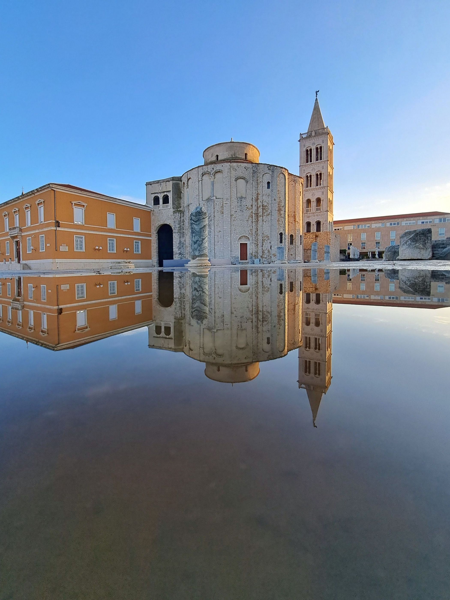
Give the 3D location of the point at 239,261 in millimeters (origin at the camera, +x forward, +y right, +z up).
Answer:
(26734, 1333, 3480)

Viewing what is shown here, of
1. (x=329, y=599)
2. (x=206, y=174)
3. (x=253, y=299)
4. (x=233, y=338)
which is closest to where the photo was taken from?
(x=329, y=599)

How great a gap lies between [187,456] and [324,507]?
0.44 m

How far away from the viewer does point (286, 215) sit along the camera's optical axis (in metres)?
27.6

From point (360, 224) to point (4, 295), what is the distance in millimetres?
63425

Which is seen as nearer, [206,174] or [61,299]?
[61,299]

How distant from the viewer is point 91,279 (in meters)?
10.0

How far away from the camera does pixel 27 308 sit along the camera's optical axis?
4.46 meters

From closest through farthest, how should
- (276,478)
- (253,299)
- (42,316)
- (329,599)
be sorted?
(329,599) < (276,478) < (42,316) < (253,299)

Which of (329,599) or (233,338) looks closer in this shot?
(329,599)

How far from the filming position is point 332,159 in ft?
132

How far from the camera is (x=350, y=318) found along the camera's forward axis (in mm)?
3404

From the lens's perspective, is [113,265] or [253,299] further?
[113,265]

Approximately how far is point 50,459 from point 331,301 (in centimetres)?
430

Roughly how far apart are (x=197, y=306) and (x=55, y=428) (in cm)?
332

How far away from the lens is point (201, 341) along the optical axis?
2.63 meters

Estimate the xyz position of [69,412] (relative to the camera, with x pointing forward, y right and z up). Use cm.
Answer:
(132, -69, -50)

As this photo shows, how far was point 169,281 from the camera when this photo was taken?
34.1ft

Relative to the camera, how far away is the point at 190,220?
16.5m

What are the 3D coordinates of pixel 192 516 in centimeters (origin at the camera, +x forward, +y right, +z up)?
(77, -9, -56)

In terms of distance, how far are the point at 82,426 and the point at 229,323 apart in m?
2.14

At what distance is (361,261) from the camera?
32.1 meters

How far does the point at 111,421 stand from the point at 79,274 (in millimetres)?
13010
